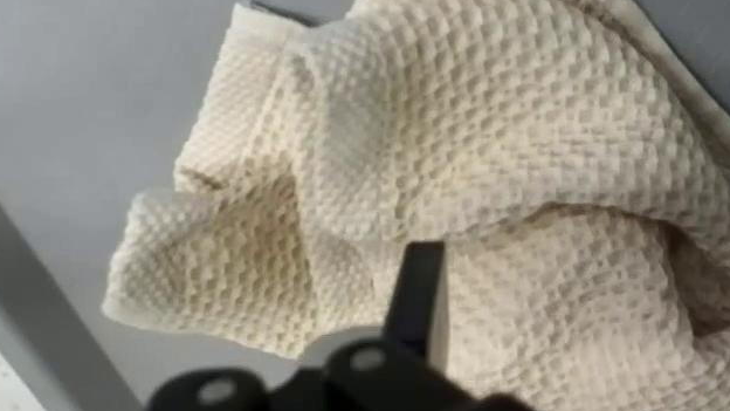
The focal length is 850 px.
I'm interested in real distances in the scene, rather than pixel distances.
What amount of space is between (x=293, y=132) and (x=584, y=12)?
0.08 m

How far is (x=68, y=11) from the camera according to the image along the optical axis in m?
0.25

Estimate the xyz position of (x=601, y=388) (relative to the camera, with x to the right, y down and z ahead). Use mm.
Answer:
(58, 45, 204)

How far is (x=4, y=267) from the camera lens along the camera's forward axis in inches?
11.54

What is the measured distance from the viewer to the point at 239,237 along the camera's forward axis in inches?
9.12

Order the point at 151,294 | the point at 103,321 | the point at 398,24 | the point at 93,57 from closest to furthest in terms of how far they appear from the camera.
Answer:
1. the point at 398,24
2. the point at 151,294
3. the point at 93,57
4. the point at 103,321

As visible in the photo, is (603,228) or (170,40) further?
(170,40)

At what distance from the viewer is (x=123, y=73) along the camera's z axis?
25.3 centimetres

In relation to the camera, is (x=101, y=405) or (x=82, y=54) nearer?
(x=82, y=54)

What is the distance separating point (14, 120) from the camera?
26.9 centimetres

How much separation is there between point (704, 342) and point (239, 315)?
125 mm

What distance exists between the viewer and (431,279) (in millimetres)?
143

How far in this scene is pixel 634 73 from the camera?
0.20 metres

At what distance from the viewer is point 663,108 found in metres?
0.20

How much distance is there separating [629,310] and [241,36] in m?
0.12

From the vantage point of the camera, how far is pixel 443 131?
0.699 feet

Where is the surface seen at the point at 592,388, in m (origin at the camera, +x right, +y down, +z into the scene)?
(0.056, 0.045, 0.206)

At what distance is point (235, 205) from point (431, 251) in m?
0.08

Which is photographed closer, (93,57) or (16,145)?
(93,57)

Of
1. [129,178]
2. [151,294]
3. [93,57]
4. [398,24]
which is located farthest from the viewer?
[129,178]

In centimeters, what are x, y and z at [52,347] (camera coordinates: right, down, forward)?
(-10.1, 4.6, 30.6)

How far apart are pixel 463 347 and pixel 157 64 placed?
11.6 cm

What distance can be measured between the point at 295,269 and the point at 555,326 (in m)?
0.08
